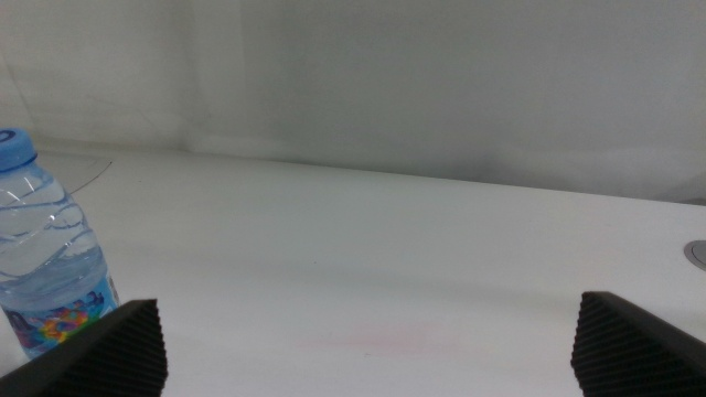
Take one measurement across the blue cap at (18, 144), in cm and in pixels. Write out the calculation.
Physical span: about 2.2 cm
Edge pixels: (18, 128), (18, 167)
Span in the image = 167 - 128 = 39 px
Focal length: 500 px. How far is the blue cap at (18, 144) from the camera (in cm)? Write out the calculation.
Distance from the camera = focal length * physical span / span in the image = 500 * 2.2 / 39 = 28.2 cm
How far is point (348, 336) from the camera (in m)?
0.37
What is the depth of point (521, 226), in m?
0.50
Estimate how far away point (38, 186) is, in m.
0.28
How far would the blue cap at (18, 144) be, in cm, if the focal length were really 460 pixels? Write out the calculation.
Distance from the camera = focal length * physical span / span in the image = 460 * 2.2 / 39 = 25.9 cm
